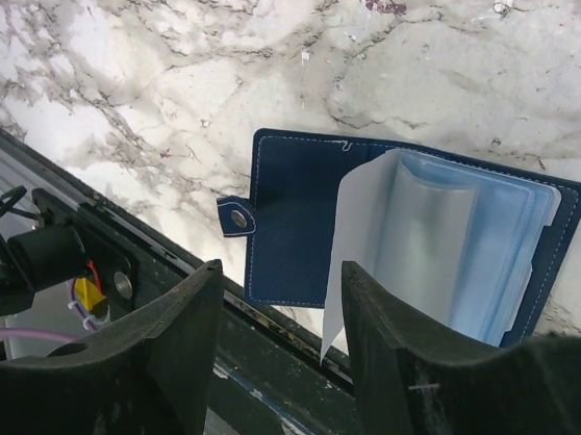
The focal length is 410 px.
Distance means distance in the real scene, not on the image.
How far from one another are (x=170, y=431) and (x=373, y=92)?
0.586 feet

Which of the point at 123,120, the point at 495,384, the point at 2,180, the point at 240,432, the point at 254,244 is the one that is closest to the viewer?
the point at 495,384

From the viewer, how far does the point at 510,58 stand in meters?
0.169

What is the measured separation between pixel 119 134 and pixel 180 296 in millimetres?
295

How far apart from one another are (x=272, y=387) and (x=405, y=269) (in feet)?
0.615

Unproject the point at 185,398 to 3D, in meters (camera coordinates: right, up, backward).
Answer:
(-0.026, -0.044, -0.100)

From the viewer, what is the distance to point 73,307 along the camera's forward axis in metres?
0.515

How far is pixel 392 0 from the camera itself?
19.1 cm

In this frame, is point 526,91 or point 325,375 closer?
point 526,91

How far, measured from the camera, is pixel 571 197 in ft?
0.548

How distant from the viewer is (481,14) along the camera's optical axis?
6.72 inches

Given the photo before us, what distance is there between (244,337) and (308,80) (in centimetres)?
21.2

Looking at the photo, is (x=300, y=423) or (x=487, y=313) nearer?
(x=487, y=313)

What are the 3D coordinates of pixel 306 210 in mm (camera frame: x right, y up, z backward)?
(8, 3, -210)

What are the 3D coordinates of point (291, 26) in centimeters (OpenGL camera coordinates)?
(0.0, 10.7, -22.7)

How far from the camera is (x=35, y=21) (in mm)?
392

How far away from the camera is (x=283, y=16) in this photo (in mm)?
228

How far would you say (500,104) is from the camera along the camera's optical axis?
0.176m

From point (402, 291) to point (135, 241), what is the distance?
28.0cm

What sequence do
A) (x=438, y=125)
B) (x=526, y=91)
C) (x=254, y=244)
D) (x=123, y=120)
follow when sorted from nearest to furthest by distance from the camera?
(x=526, y=91), (x=438, y=125), (x=254, y=244), (x=123, y=120)

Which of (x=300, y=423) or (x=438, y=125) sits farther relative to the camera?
(x=300, y=423)

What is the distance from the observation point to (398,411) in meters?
0.065

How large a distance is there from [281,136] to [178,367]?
128mm
